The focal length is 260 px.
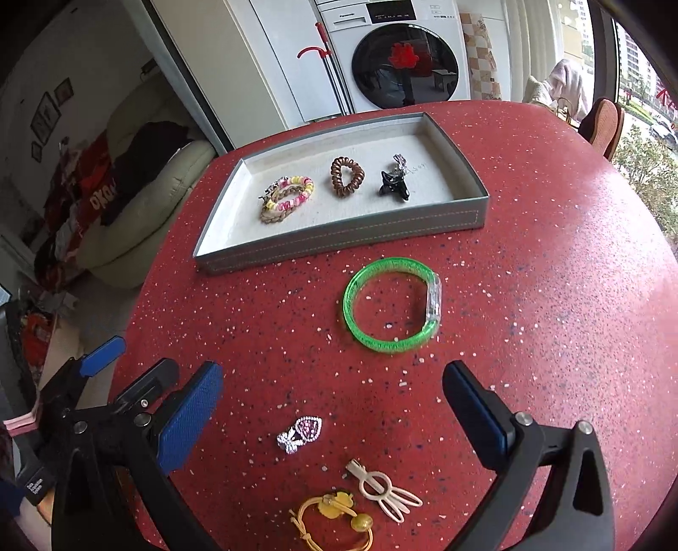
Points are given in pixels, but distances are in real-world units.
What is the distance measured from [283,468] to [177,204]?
0.99m

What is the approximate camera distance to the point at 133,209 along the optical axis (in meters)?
0.84

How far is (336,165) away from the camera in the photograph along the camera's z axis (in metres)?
0.27

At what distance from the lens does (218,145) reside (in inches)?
37.90

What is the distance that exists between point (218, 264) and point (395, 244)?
0.584ft

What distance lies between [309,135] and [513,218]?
0.29 metres

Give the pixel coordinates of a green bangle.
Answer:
(392,303)

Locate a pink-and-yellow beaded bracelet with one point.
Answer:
[293, 193]

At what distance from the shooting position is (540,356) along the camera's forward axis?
0.14 m

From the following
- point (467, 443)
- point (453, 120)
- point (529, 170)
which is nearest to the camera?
point (467, 443)

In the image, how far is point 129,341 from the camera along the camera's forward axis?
0.28m

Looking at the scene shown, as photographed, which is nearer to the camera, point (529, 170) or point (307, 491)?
point (307, 491)

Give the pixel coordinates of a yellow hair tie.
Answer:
[335, 521]

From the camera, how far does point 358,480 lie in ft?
0.44

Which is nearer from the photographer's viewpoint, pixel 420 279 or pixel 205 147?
pixel 420 279

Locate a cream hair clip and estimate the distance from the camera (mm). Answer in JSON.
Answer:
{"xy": [384, 492], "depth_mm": 121}

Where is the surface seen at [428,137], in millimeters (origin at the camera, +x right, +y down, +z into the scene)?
(135, -213, 302)

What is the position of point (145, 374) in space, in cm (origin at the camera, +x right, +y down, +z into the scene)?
(-11.6, 5.3, 12.6)

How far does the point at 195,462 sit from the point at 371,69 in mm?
1360

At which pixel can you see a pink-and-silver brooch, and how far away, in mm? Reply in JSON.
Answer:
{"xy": [301, 435], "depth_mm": 153}

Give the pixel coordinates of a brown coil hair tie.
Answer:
(348, 177)

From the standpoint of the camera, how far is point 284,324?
0.698ft

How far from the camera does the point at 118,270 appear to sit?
102.6 centimetres
